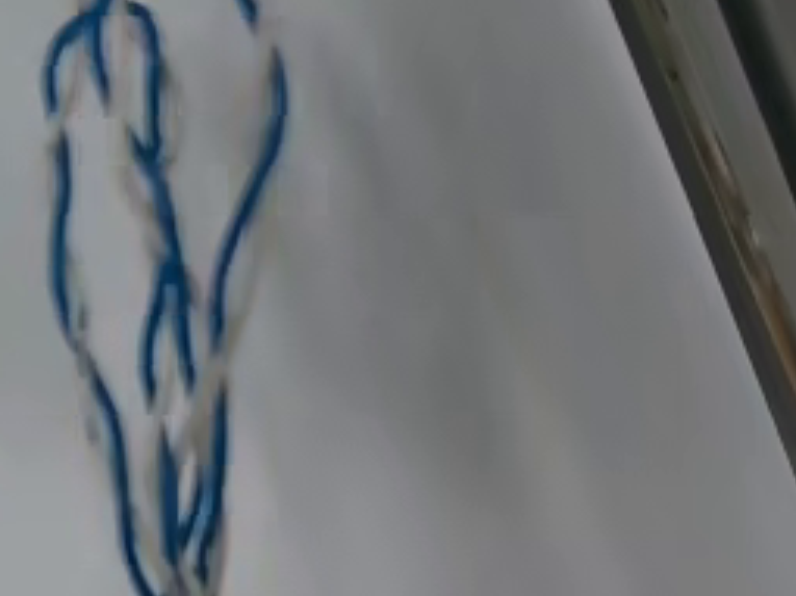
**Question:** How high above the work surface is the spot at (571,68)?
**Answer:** Approx. 0.000 m.

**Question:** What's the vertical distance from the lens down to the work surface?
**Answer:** Approx. 0.113 m.

